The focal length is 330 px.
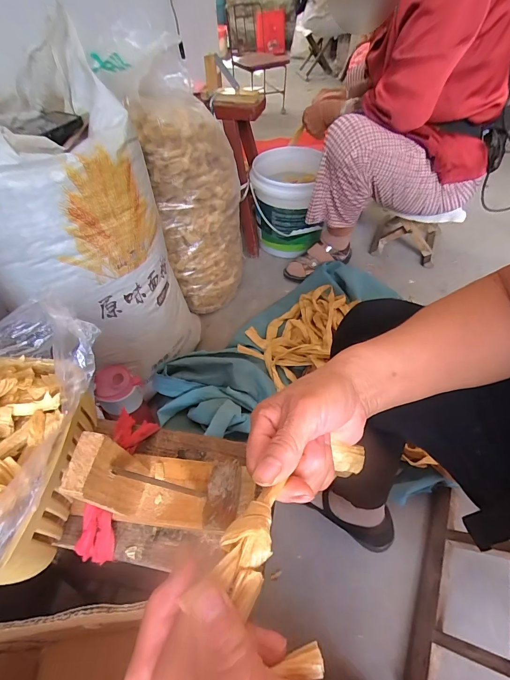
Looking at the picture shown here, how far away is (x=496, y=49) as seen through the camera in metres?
0.671

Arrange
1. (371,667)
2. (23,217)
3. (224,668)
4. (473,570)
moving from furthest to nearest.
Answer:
(473,570)
(371,667)
(23,217)
(224,668)

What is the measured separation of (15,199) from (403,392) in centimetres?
49.9

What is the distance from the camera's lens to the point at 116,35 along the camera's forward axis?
0.700 m

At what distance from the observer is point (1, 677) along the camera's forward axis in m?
0.430

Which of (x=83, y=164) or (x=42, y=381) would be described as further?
(x=83, y=164)

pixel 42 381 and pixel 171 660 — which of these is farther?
pixel 42 381

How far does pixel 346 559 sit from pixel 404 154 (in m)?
0.840

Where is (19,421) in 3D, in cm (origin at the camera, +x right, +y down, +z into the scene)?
(-19.7, 6.8, 27.8)

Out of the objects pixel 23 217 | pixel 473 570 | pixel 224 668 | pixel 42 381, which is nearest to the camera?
pixel 224 668

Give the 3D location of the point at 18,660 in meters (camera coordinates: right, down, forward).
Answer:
(-0.318, 0.431, 0.448)

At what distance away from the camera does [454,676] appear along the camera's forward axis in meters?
0.498

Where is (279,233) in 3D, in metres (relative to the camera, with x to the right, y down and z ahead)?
(0.076, -0.337, 1.051)

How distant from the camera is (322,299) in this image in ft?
3.063

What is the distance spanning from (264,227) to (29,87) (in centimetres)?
67.8

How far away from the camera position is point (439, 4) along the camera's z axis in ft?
1.686

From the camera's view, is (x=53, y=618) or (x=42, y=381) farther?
(x=53, y=618)

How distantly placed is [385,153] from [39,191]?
2.196ft

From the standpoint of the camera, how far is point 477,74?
683 millimetres

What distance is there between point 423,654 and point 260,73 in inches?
101.82

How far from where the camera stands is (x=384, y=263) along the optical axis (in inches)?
44.03

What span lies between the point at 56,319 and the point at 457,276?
114.7cm

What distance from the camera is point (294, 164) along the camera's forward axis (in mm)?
1080
